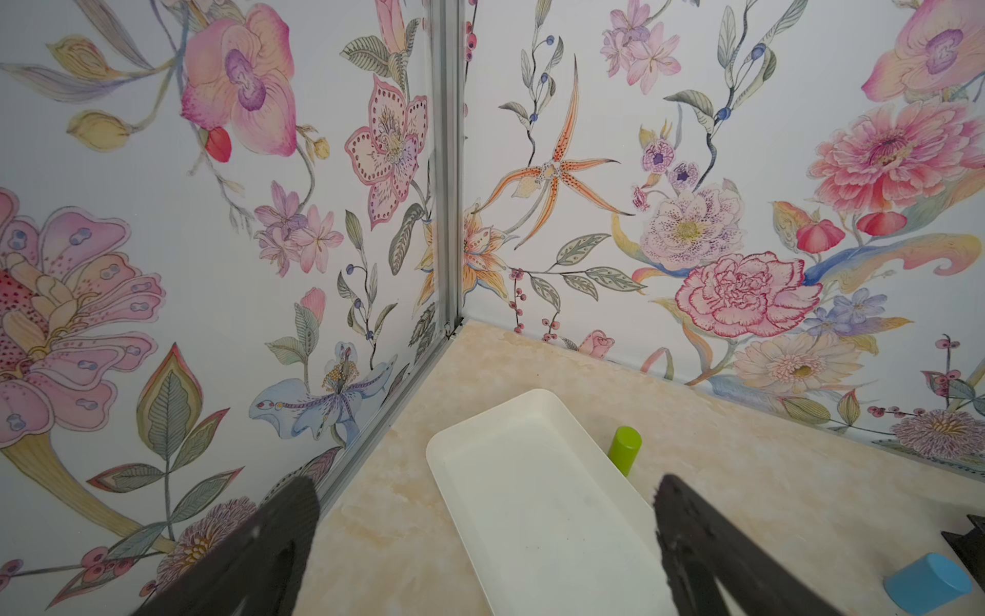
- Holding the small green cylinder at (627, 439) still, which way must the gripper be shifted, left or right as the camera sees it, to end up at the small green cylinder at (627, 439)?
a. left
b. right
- b
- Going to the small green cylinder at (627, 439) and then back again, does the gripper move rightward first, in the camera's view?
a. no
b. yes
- b
